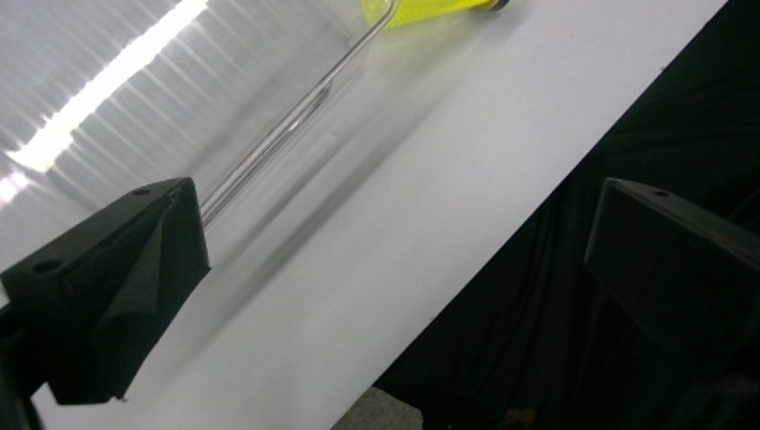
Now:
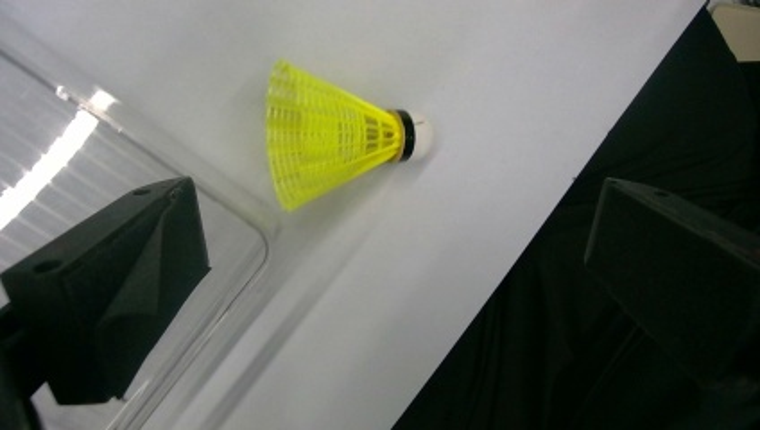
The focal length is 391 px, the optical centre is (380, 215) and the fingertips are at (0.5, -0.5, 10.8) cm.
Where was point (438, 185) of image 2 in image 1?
[526, 51]
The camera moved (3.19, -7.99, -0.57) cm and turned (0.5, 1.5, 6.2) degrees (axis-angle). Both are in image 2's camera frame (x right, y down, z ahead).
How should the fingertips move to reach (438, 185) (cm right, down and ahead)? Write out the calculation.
Match in image 1: (526, 51)
Lens distortion: small
With the camera's turn undone = (526, 51) rotated by (-0.5, -1.5, -6.2) degrees = (496, 42)
Parallax in y = 42 − 185 = -143 px
Pixels from centre = 42 − 215 = -173 px
Depth = (focal length × move down − pixels from centre × move ahead) ÷ parallax = (391 × (-7.99) − (-173) × (-0.57)) ÷ (-143) = (-3124.09 − 98.61) ÷ (-143) = -3222.7 ÷ (-143) = 22.5 cm
Right of the camera = (x − centre x) × depth ÷ focal length = (438 − 380) × 22.5 ÷ 391 = 3.3 cm
Down from the camera = (y − centre y) × depth ÷ focal length = (185 − 215) × 22.5 ÷ 391 = -1.7 cm
From the fingertips = (right, down, depth) − fingertips = (3.3, -1.7, 22.5) − (0.5, -0.5, 10.8) = (2.8, -1.2, 11.7) cm
Between the fingers? no
